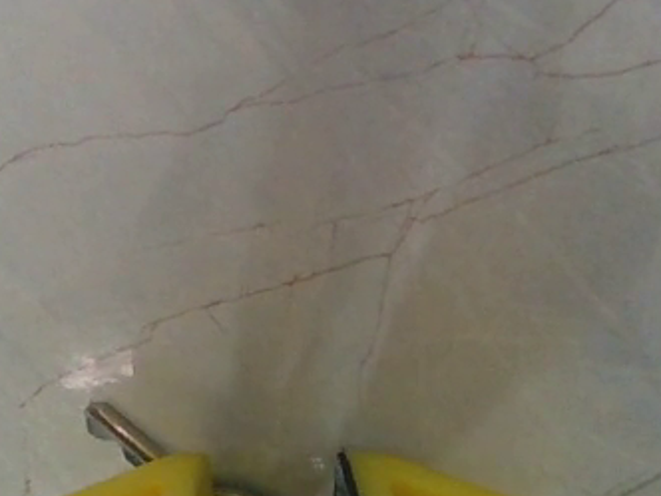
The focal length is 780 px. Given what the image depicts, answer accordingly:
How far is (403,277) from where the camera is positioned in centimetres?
8.1

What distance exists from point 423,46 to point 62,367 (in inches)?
2.16

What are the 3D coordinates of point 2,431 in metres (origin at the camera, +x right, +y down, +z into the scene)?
(-0.041, 0.023, 0.096)

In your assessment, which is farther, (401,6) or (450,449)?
(450,449)

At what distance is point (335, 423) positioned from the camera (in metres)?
0.09

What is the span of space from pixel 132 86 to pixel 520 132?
3.7 centimetres

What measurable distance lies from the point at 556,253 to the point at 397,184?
1.7 centimetres

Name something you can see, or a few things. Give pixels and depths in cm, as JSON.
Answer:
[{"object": "table", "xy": [433, 16], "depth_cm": 7.0}]

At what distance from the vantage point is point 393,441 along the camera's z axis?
90 mm

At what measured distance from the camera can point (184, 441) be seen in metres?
0.09

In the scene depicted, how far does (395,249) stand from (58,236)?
1.42 inches

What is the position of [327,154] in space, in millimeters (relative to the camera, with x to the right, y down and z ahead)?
(0, -9, 76)

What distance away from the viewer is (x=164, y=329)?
0.285ft

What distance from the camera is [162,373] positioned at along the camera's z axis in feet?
0.29

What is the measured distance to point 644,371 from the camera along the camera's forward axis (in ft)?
0.27

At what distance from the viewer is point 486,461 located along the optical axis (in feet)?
0.29
